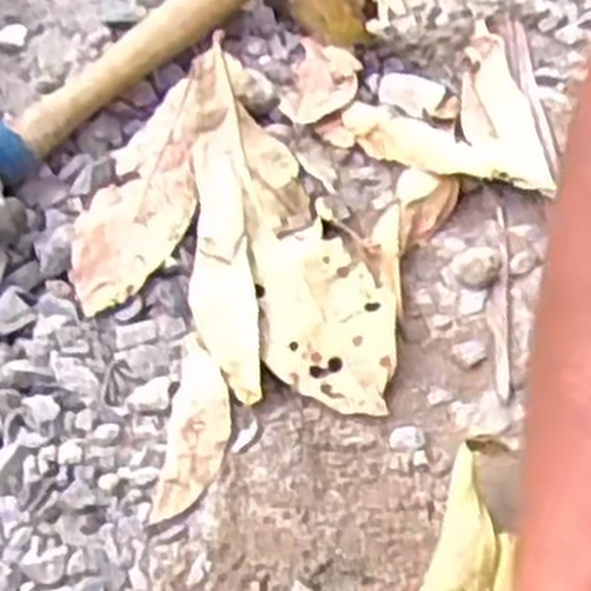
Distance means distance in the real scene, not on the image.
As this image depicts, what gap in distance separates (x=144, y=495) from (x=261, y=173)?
0.21 meters

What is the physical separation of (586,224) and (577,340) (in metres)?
0.03

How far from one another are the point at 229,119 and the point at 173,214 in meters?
0.07

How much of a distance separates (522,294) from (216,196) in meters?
0.18

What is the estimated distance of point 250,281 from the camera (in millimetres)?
574

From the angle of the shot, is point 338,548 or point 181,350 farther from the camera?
point 181,350

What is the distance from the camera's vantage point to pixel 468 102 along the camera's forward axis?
676 mm

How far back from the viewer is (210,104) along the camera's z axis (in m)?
0.63

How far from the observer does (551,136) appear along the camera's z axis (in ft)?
2.22

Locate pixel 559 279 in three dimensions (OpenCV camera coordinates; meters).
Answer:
(0.067, -0.004, 0.272)

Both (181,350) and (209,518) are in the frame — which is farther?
(181,350)

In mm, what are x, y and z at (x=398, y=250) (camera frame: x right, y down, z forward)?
(58, -25, 608)

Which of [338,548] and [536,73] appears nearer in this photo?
[338,548]

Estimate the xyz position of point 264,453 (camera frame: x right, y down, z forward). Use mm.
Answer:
(-15, 76, 522)

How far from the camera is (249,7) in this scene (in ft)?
2.37

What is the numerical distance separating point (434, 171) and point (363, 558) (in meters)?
0.25

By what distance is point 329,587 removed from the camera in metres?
0.47

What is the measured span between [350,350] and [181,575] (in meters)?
0.14

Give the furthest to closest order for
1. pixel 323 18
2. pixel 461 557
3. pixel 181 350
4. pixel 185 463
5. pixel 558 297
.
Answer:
pixel 323 18 → pixel 181 350 → pixel 185 463 → pixel 461 557 → pixel 558 297

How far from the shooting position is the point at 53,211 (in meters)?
0.63

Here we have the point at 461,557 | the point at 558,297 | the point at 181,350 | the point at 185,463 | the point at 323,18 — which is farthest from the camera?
the point at 323,18

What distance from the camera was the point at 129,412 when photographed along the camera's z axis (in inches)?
21.42

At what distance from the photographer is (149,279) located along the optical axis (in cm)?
59.2
